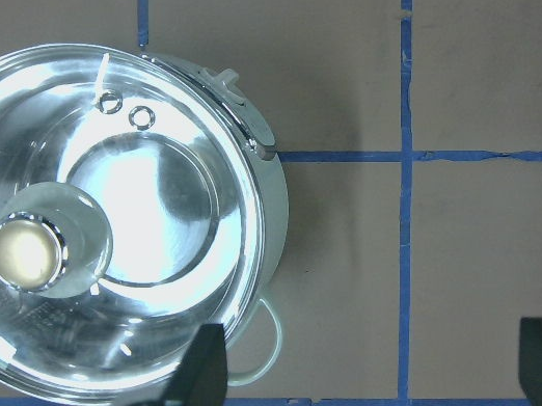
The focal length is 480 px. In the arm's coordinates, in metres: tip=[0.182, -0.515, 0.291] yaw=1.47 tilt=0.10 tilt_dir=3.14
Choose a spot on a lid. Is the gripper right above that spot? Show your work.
Lid: pixel (138, 322)
Spot straight below the gripper: (350, 220)
Offset right in the image ≈ -0.175 m
Offset up in the image ≈ -0.073 m
Image right, in the arm's axes = (cos(yaw), sin(yaw)) = (cos(1.47), sin(1.47)) = (0.101, 0.995)
Image up, in the arm's axes = (-sin(yaw), cos(yaw)) = (-0.995, 0.101)
Move = offset right × image right + offset up × image up = -0.175 × (0.101, 0.995) + (-0.073) × (-0.995, 0.101) = (0.055, -0.181) m
Goal = tip + move = (0.182, -0.515) + (0.055, -0.181) = (0.237, -0.696) m
Distance to move = √(0.055² + (-0.181)²) = 0.189 m
Lined up (within 0.02 m)? 0.189 ≥ 0.02, so no
